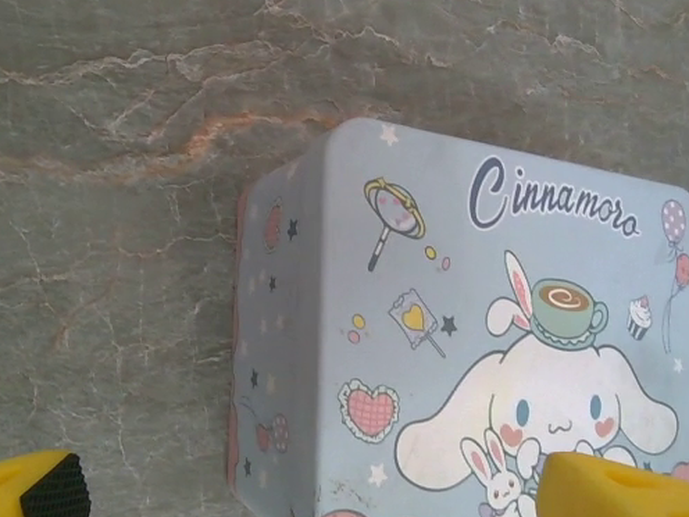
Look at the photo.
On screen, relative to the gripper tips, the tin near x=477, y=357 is higher.
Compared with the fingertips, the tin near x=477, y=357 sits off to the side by 4.8 centimetres to the right.
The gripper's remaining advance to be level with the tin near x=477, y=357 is 6.3 centimetres.
